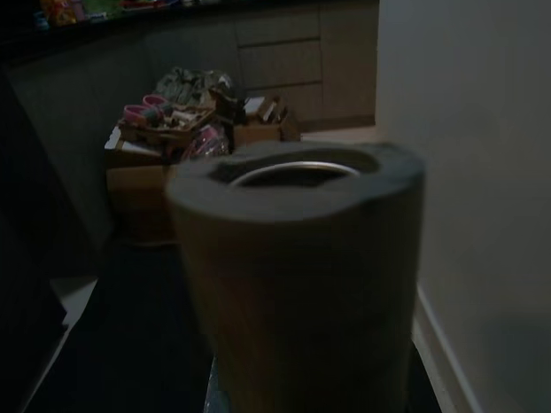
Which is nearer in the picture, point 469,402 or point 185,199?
point 185,199

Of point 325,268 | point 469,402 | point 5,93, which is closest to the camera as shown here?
point 325,268

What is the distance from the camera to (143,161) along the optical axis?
1278mm

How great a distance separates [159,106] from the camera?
4.390 ft

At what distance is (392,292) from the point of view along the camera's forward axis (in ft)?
0.221

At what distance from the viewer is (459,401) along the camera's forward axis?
0.749m

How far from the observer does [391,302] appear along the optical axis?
2.52 inches

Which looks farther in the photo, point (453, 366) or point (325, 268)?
point (453, 366)

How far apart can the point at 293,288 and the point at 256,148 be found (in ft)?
0.164

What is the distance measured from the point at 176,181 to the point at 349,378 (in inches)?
1.97

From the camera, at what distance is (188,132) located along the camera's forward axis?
1.254 metres

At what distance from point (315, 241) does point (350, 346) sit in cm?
2.0

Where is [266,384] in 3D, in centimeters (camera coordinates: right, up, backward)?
(-0.2, -3.1, -6.3)

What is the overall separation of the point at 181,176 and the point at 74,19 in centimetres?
186.7

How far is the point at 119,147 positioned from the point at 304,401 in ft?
4.377

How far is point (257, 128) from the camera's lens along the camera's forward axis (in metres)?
1.538

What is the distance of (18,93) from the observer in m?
0.940

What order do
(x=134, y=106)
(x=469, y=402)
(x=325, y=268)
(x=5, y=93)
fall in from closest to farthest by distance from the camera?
1. (x=325, y=268)
2. (x=469, y=402)
3. (x=5, y=93)
4. (x=134, y=106)

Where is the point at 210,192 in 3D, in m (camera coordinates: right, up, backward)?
(-0.012, 0.003, -0.066)

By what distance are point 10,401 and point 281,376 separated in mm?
1124

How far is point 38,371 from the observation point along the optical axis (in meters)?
0.963

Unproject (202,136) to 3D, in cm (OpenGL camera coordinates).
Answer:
(-27.0, 26.0, -131.6)
